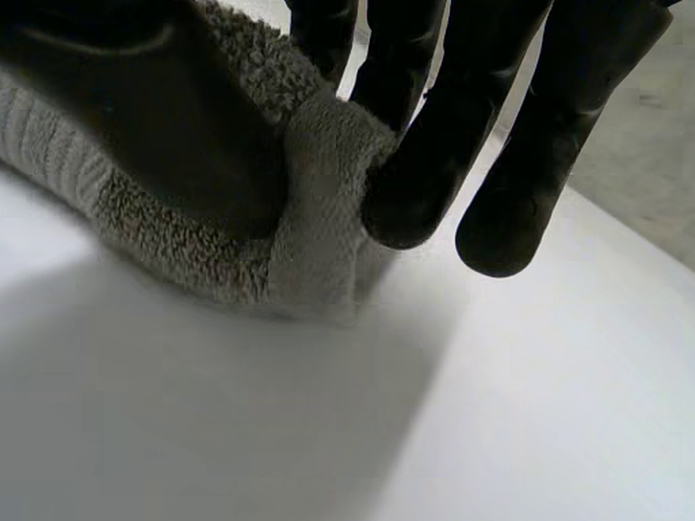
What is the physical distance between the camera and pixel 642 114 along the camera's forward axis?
0.537m

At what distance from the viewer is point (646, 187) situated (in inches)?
21.87

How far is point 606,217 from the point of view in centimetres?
56.2

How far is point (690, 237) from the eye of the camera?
55.5 cm

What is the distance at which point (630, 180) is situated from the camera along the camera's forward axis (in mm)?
559

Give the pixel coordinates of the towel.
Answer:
(310, 202)

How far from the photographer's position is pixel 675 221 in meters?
0.556

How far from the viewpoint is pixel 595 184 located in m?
0.572
